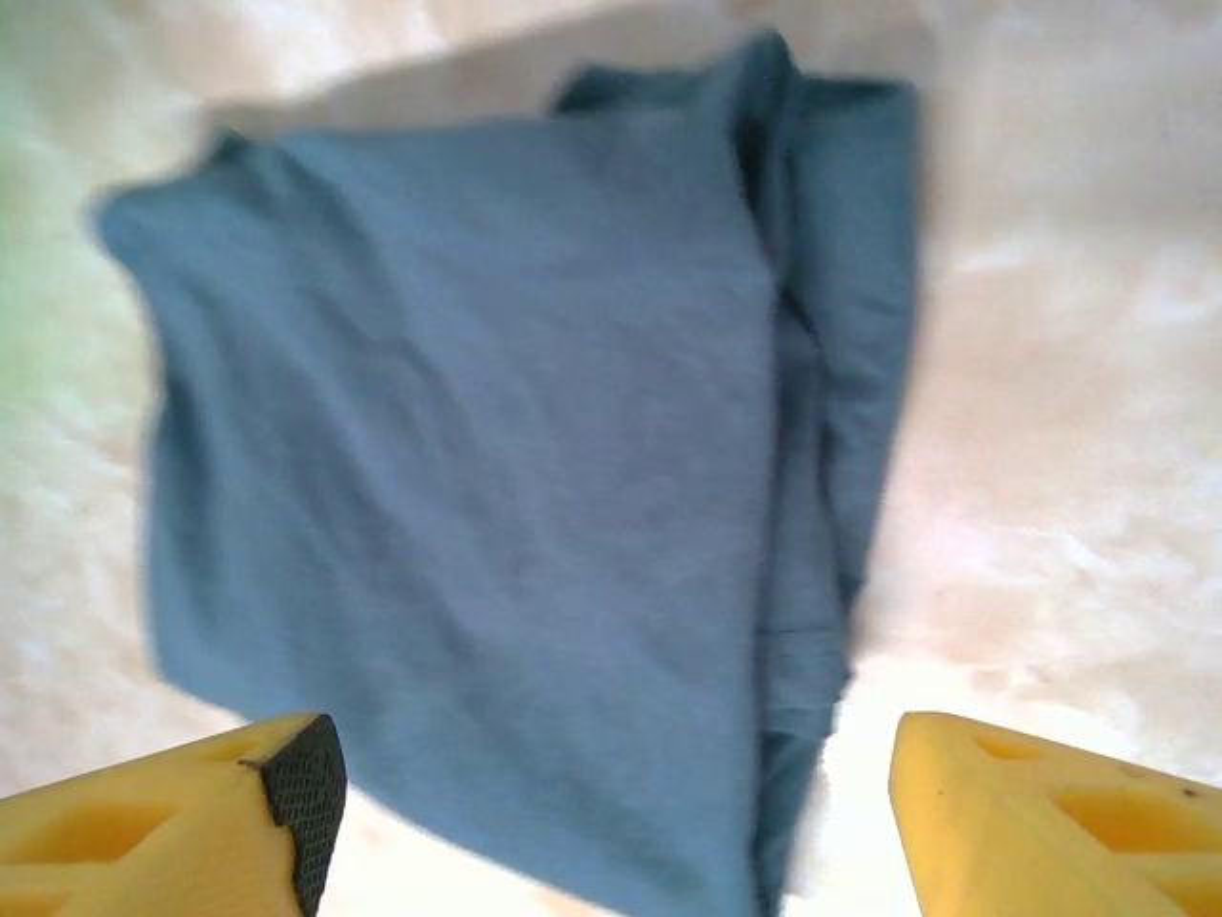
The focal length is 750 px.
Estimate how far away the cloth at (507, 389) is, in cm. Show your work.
Real size: about 20.4 cm
Endpoints: (507, 121), (507, 864)
Size in the image = 864 - 121 = 743 px
Depth = focal length * real size / size in the image = 750 * 20.4 / 743 = 20.6 cm
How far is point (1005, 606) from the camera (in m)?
0.175
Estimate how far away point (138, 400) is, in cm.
34.2
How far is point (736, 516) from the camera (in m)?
0.172
